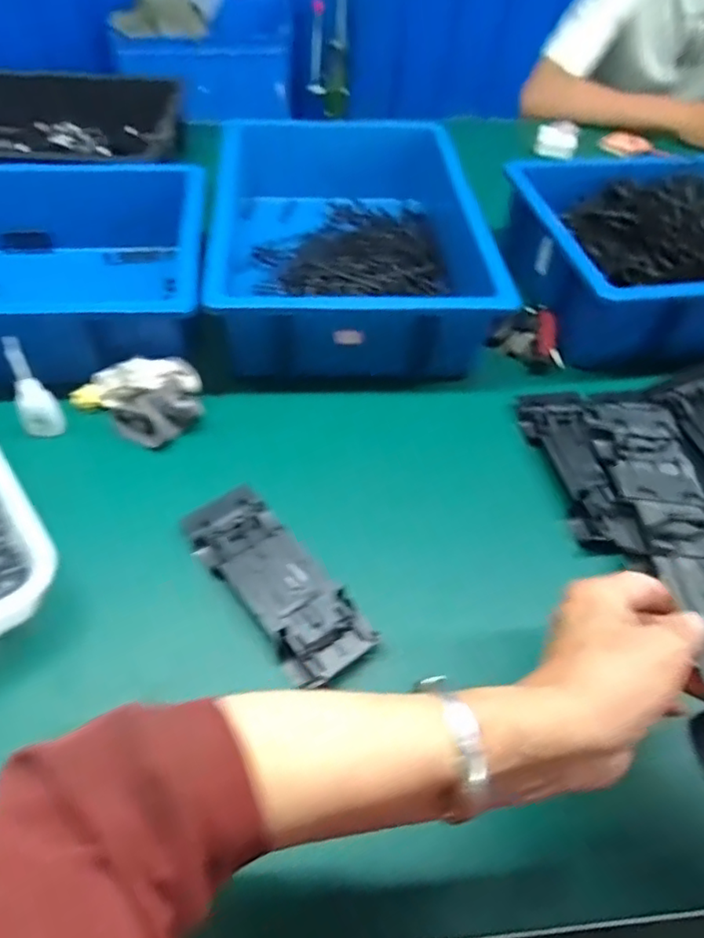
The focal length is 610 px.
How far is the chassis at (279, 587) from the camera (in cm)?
51.4
